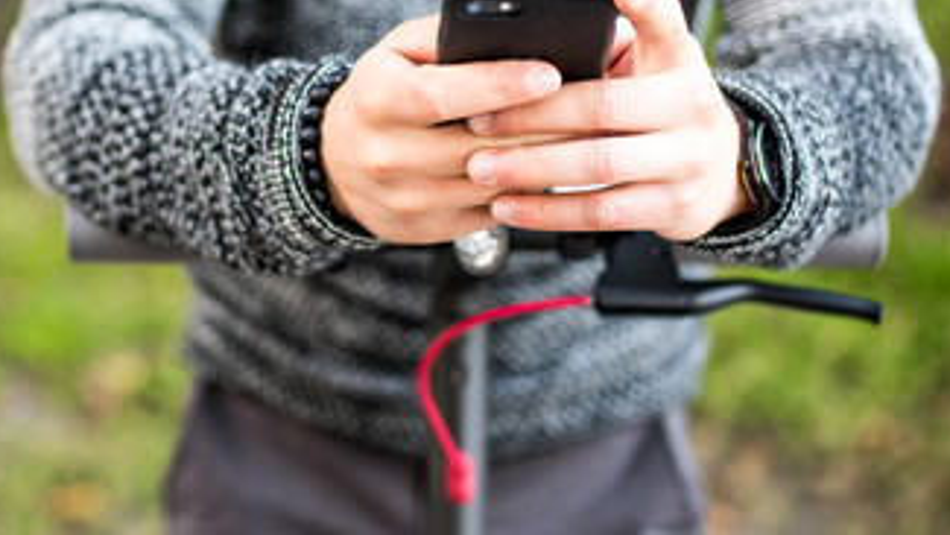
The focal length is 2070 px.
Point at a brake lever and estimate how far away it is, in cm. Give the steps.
Position in the image: (679, 296)
Endpoints: (600, 276), (881, 311)
Size in pixels = √((881 - 600)² + (311 - 276)²) = 283 px
Actual size ≈ 12.8 cm
Depth = focal length × actual size / size in pixels = 2070 × 12.8 / 283 = 93.6 cm
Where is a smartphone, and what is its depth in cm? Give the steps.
Position in the image: (530, 21)
Endpoints: (442, 19), (615, 24)
Size in pixels = √((615 - 442)² + (24 - 19)²) = 173 px
Actual size ≈ 6.3 cm
Depth = focal length × actual size / size in pixels = 2070 × 6.3 / 173 = 75.4 cm
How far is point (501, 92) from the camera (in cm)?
77.3
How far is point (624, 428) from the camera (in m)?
1.181
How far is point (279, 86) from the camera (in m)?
0.874
